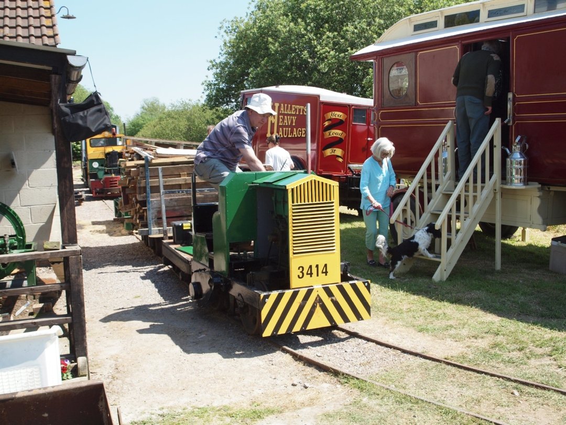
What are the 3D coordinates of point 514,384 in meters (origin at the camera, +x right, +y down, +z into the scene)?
(1.84, 1.37, 4.75)

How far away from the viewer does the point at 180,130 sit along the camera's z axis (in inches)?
1993

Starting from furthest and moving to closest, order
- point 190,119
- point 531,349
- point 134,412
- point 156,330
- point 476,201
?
point 190,119 → point 476,201 → point 156,330 → point 531,349 → point 134,412

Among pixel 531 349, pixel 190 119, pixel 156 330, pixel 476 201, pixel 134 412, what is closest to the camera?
pixel 134 412

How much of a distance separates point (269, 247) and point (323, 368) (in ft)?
5.25

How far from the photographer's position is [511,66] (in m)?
8.55

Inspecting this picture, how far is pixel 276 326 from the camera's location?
5684 mm

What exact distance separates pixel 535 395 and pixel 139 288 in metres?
5.66

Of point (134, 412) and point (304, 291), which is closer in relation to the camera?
point (134, 412)

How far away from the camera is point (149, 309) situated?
7449 millimetres

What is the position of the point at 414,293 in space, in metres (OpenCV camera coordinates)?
(1.68, 1.04, 7.65)

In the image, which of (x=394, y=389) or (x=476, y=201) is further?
(x=476, y=201)

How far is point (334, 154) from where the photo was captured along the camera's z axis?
584 inches

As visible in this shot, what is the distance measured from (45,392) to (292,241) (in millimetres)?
2630

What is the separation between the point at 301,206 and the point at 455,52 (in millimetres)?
5081

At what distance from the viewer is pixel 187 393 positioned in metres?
4.86

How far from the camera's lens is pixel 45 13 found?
7.59 metres

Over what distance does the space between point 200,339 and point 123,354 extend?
810 mm

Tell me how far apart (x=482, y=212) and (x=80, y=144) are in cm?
3067

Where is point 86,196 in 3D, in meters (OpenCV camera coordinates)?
(-7.97, -0.65, 24.17)

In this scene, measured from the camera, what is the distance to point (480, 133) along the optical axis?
8797 millimetres

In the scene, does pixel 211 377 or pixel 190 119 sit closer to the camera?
pixel 211 377

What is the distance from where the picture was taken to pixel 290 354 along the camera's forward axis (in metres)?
5.68
